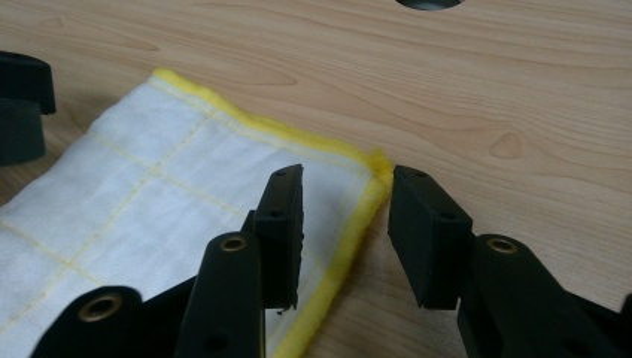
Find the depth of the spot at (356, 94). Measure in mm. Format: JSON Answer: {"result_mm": 163}
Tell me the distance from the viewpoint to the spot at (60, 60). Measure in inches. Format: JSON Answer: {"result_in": 8.3}
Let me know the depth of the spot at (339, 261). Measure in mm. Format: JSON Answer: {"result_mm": 117}
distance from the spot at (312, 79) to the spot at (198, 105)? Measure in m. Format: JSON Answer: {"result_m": 0.060}
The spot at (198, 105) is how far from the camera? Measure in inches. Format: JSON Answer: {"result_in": 5.8}
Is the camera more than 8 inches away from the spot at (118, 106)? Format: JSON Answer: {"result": false}
